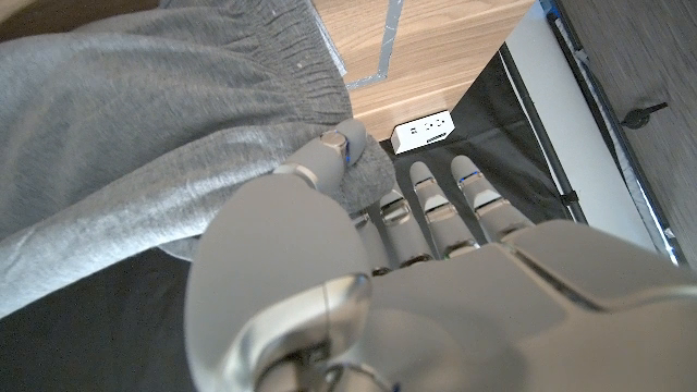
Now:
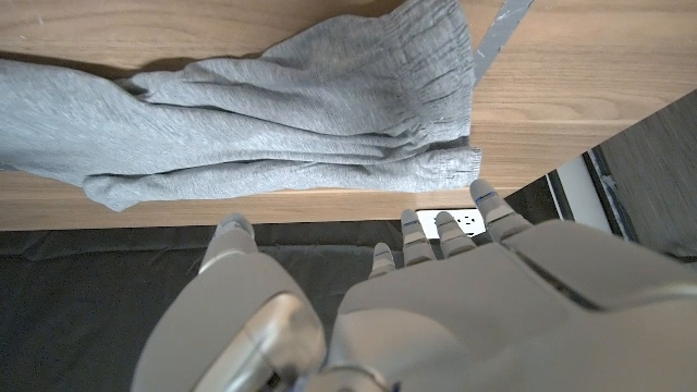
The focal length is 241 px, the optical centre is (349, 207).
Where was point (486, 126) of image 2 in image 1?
[423, 34]
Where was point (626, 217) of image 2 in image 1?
[600, 87]
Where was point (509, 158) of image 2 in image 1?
[451, 56]
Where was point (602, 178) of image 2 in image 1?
[575, 54]
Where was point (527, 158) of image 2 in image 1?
[466, 52]
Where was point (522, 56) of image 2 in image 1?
out of view
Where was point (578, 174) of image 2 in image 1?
[551, 55]
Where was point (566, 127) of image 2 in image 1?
[485, 17]
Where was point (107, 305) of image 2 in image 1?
[173, 267]
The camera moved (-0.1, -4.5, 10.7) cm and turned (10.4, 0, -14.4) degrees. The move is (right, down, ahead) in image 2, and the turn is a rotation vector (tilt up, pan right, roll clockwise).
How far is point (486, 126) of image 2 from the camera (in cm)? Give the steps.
Same point in image 1: (423, 34)
Lens distortion: small, but non-square pixels can throw off triangulation
Estimated depth ≈ 25.7 cm
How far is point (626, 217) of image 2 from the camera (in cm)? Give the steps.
Same point in image 1: (600, 87)
Lens distortion: small, but non-square pixels can throw off triangulation
Estimated depth ≈ 116.5 cm
